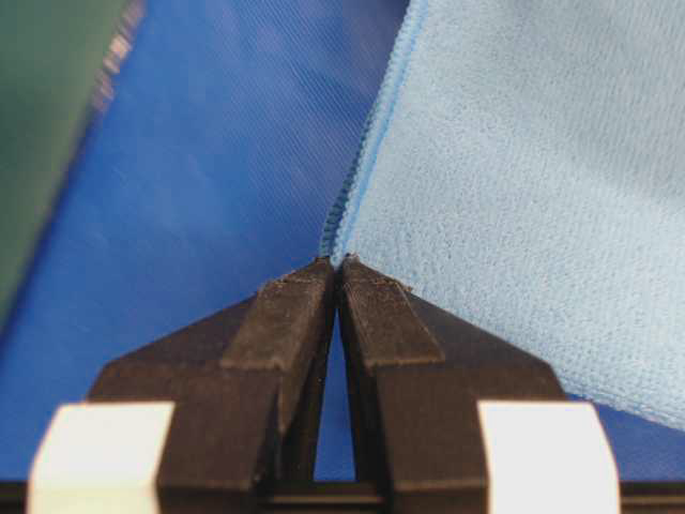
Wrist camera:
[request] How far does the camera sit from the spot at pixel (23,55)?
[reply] 22.6 cm
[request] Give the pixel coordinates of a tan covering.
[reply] I can't see the tan covering here.
